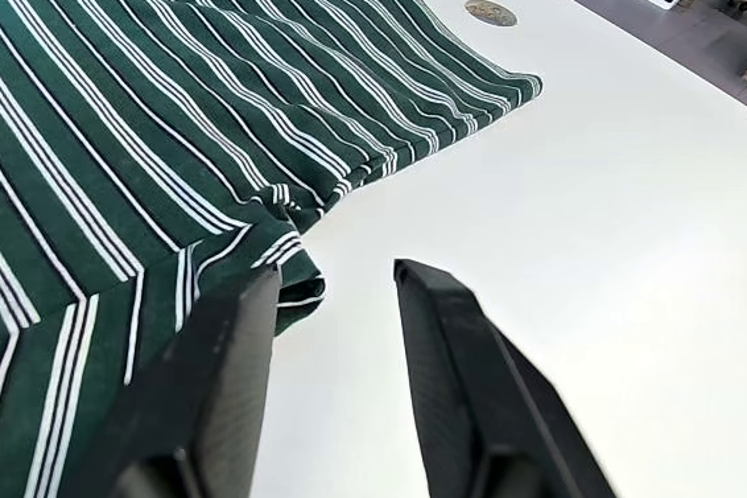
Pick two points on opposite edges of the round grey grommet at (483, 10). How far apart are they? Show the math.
Physical size ~ 4.9 cm
Endpoints: (465, 5), (516, 20)
Size in pixels = sqrt((516 - 465)**2 + (20 - 5)**2) = 53 px
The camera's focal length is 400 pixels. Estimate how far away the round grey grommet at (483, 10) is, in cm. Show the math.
Depth = focal length * physical size / size in pixels = 400 * 4.9 / 53 = 37.0 cm
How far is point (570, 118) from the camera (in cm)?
29.0
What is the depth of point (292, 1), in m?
0.320
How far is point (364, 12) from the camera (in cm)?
33.0
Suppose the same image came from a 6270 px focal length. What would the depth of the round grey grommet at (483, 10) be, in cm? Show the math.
Depth = focal length * physical size / size in pixels = 6270 * 4.9 / 53 = 579.7 cm
